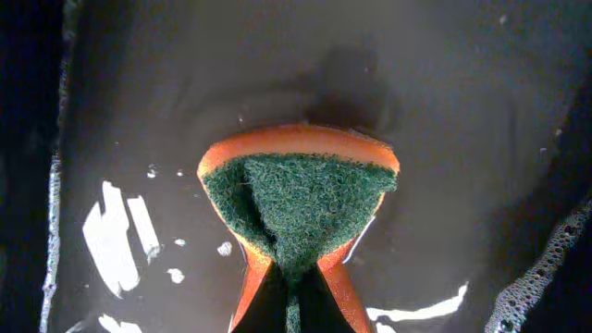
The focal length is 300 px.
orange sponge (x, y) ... [296, 198]
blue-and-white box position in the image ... can't see any blue-and-white box
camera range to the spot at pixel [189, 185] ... 12.0 centimeters
